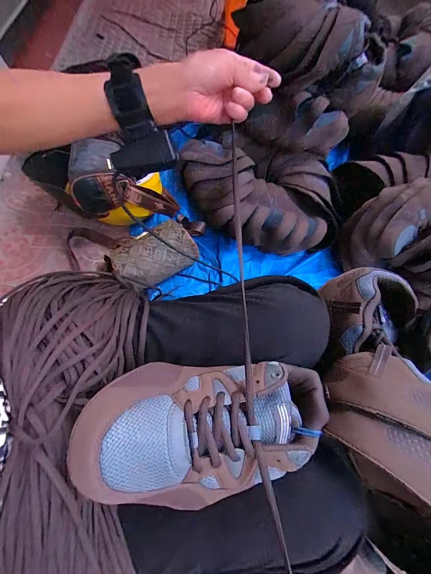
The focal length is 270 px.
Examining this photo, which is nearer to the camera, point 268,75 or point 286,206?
point 268,75

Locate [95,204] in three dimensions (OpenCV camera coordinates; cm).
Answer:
(-30.3, -20.9, 67.1)

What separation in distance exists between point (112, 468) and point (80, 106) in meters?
0.302

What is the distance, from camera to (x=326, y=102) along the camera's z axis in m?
0.698

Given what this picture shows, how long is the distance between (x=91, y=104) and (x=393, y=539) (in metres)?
0.527

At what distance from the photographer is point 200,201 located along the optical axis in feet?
2.626

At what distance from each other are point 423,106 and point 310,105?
0.330m

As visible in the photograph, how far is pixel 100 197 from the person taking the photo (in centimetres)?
65.0

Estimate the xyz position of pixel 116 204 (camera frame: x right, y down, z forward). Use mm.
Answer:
(-249, -206, 670)

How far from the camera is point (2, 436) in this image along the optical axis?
0.216 metres

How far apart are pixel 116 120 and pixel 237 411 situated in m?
0.294

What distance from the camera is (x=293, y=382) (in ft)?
0.924

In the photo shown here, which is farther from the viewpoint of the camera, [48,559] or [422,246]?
[422,246]

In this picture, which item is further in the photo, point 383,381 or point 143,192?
point 143,192

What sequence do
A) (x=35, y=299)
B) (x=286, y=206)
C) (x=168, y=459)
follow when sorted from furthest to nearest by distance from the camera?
(x=286, y=206), (x=35, y=299), (x=168, y=459)

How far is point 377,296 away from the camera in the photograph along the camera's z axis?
0.986 feet

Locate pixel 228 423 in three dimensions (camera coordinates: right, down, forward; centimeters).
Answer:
(1.1, 11.1, 21.8)

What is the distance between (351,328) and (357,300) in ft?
0.107

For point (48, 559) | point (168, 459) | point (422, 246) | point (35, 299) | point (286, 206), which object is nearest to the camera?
point (168, 459)

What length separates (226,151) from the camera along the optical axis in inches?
30.52

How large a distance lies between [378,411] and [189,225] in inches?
27.14

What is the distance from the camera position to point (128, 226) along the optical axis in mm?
799

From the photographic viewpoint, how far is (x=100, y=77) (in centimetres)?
24.3
